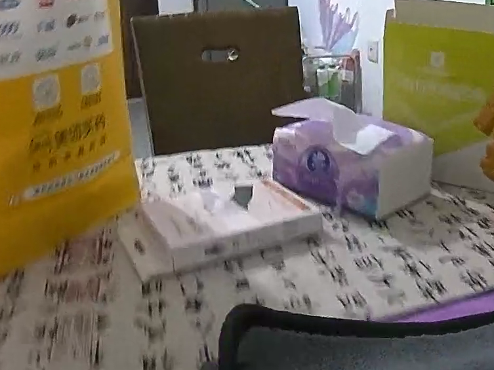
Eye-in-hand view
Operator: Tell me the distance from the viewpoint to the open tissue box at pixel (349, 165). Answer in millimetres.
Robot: 424 mm.
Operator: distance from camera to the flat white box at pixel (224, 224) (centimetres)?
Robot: 39.1 cm.
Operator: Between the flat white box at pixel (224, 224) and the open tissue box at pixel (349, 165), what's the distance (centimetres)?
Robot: 12.8 cm.
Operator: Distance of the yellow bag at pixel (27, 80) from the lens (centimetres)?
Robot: 32.2 cm.
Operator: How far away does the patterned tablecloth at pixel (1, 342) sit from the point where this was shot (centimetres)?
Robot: 30.9 cm.
